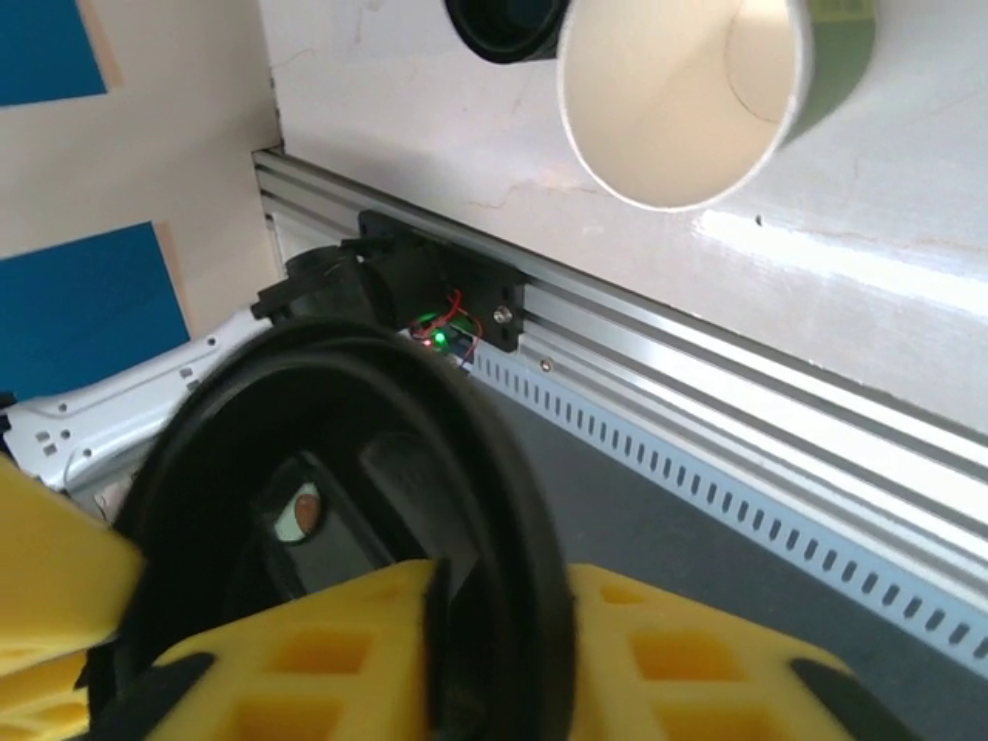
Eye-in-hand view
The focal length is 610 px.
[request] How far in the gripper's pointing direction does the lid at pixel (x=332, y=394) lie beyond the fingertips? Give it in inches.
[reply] 1.0
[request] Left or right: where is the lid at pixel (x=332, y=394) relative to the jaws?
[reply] left
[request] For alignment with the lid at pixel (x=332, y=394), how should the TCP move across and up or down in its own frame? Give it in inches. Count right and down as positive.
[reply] [-1.2, -0.8]
